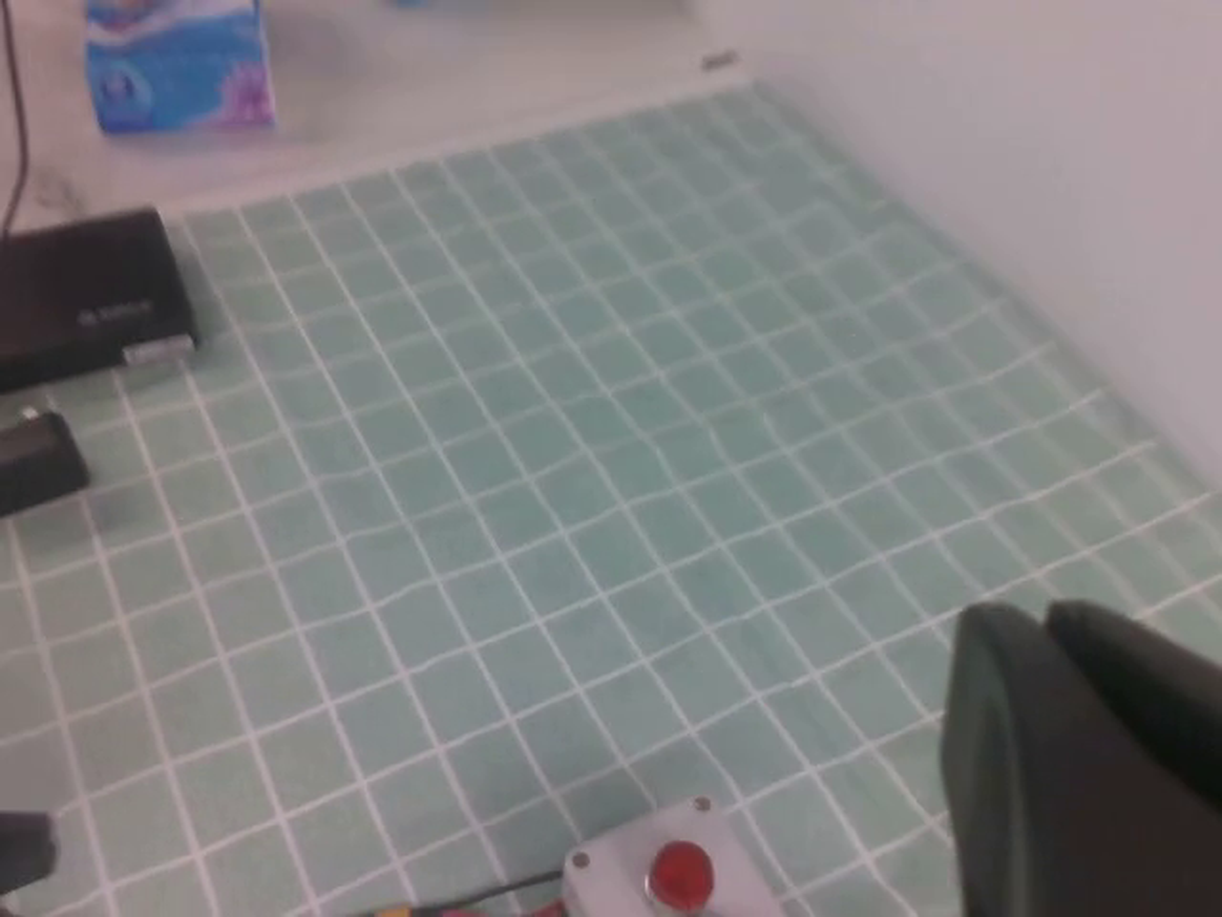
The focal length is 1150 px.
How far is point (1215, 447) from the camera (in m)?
0.734
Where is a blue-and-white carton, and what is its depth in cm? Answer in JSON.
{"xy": [178, 58], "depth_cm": 92.3}
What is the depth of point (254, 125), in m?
0.963
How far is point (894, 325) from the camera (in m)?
0.827
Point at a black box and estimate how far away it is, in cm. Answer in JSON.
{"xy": [86, 298], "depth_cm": 75.0}
